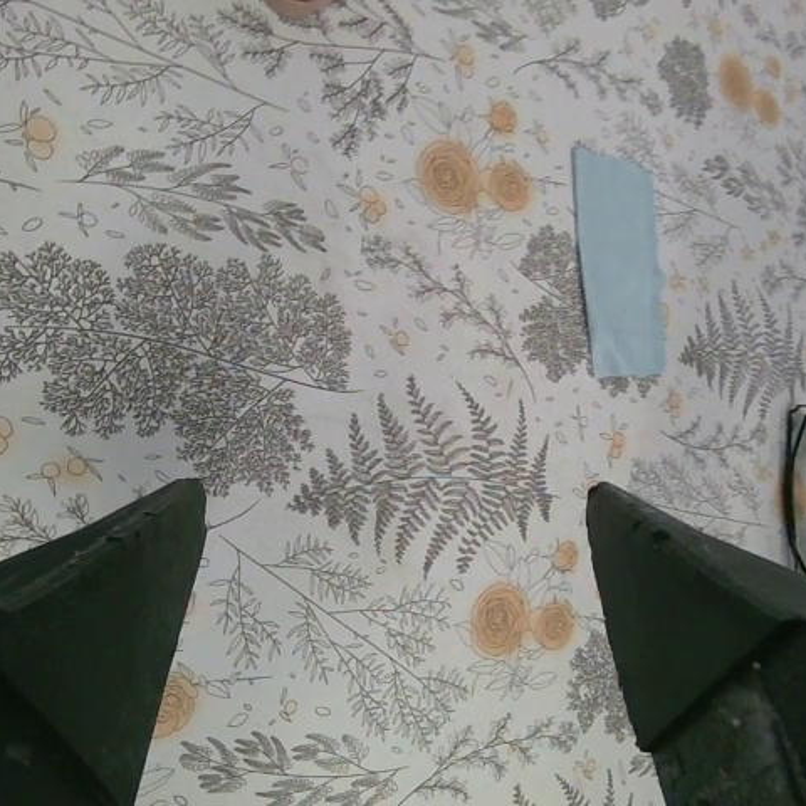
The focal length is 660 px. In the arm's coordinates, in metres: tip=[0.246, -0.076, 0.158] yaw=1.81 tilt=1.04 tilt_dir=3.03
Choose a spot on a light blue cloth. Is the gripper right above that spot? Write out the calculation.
Light blue cloth: pixel (620, 261)
Where the gripper would land: (215, 474)
Offset right in the picture ≈ 0.245 m
Offset up in the picture ≈ 0.133 m
Picture right, in the arm's axes = (cos(yaw), sin(yaw)) = (cos(1.81), sin(1.81)) = (-0.237, 0.972)
Picture up, in the arm's axes = (-sin(yaw), cos(yaw)) = (-0.972, -0.237)
Move = offset right × picture right + offset up × picture up = 0.245 × (-0.237, 0.972) + 0.133 × (-0.972, -0.237) = (-0.187, 0.207) m
Goal = tip + move = (0.246, -0.076) + (-0.187, 0.207) = (0.059, 0.131) m
Length of the move = √((-0.187)² + 0.207²) = 0.279 m
Lined up (within 0.02 m)? 0.279 ≥ 0.02, so no
